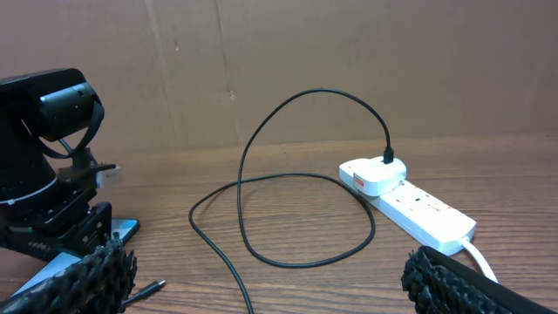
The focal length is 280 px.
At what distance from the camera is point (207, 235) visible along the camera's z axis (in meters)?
0.384

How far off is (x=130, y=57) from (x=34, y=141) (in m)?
0.386

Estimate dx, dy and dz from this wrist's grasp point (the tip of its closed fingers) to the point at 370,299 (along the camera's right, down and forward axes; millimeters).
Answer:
(93, 106, 181)

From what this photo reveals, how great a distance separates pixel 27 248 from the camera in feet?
1.061

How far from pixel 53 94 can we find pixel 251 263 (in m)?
0.271

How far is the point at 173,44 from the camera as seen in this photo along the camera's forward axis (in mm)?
580

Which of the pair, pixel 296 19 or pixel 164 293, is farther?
pixel 296 19

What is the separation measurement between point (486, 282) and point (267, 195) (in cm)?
39.7

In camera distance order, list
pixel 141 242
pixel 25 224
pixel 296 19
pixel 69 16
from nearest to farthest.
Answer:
1. pixel 25 224
2. pixel 141 242
3. pixel 296 19
4. pixel 69 16

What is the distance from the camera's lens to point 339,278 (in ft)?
0.988

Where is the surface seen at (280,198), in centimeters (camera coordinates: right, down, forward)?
(0.6, 6.7, 44.8)

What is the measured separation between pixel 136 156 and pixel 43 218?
1.342ft

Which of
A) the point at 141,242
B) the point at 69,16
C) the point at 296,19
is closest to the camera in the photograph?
the point at 141,242

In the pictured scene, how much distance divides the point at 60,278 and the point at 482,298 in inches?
3.94

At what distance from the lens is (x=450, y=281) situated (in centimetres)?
7.6

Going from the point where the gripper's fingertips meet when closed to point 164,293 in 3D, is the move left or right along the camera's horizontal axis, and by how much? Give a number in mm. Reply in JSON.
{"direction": "left", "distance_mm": 122}

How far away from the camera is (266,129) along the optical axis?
637 mm

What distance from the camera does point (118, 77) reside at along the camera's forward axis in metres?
0.623

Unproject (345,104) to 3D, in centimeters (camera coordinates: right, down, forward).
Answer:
(14.6, -10.9, 59.4)

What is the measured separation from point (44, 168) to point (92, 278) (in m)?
0.282

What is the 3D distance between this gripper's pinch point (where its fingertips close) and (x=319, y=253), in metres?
0.259

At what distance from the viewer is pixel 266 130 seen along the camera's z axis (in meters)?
0.637

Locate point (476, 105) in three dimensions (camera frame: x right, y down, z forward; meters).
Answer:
(0.404, -0.103, 0.566)

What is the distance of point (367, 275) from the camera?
301 millimetres

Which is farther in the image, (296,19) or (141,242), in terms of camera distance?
(296,19)

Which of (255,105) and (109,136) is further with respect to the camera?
(109,136)

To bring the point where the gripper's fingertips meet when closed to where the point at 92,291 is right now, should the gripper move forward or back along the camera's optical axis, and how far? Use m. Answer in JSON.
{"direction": "back", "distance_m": 0.021}
